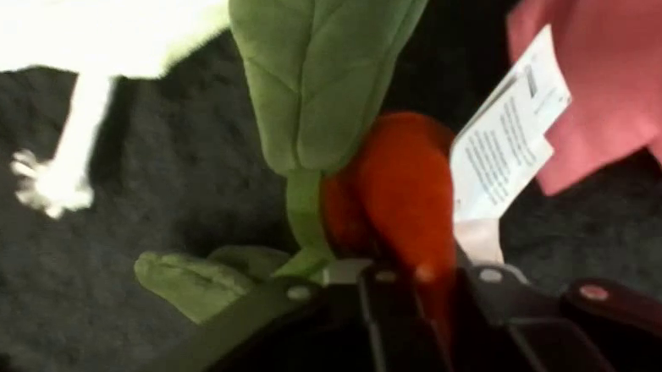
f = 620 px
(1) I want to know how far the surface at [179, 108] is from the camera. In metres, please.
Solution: 0.267 metres
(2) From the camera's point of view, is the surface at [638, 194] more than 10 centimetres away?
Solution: Yep
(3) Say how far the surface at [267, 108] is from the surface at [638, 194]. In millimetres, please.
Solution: 200 millimetres
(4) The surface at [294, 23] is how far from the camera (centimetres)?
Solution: 15.3 centimetres
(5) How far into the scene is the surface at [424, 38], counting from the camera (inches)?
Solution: 10.3 inches
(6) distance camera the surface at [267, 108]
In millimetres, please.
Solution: 154 millimetres
